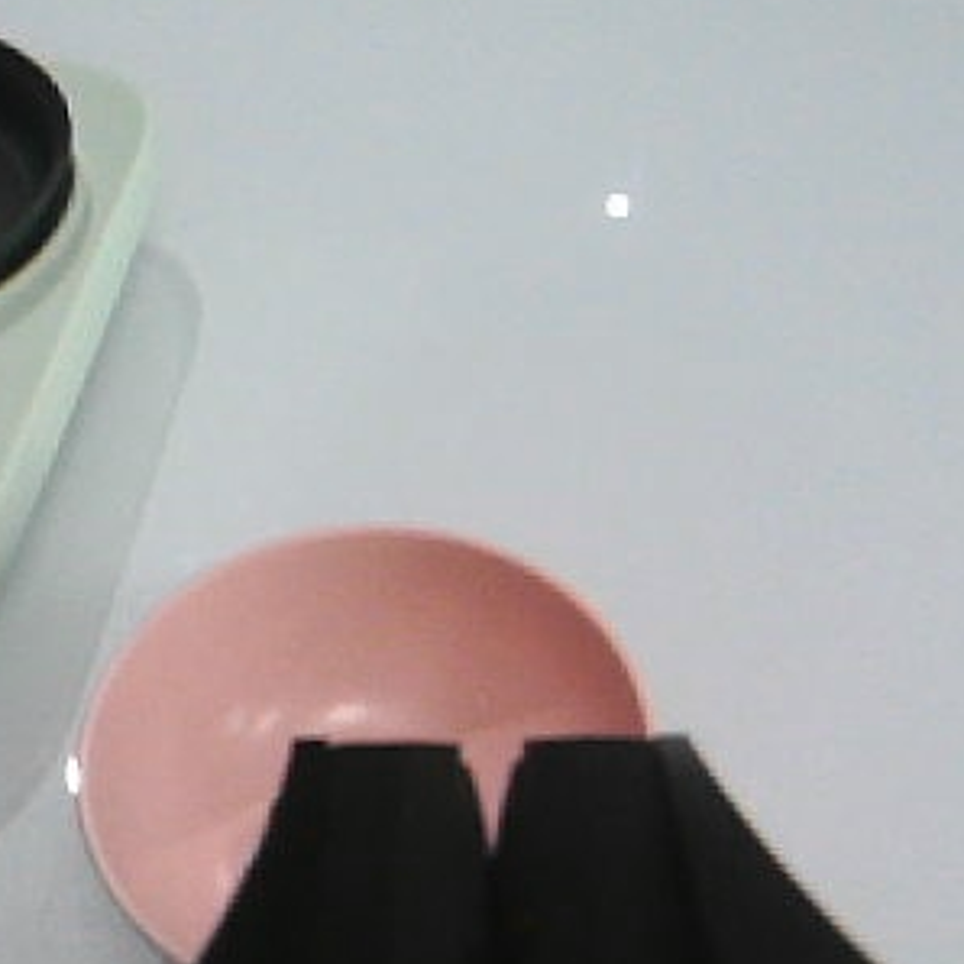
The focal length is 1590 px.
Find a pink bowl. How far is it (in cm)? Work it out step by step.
Position in the image: (338, 635)
Opposite edges: (81, 817), (580, 602)
Size in the image = sqrt((580 - 81)^2 + (817 - 602)^2) = 543 px
True size: about 13.2 cm
Depth = focal length * true size / size in the image = 1590 * 13.2 / 543 = 38.7 cm
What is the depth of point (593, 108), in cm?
65.9
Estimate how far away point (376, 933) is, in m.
0.089
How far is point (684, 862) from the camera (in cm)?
9.5
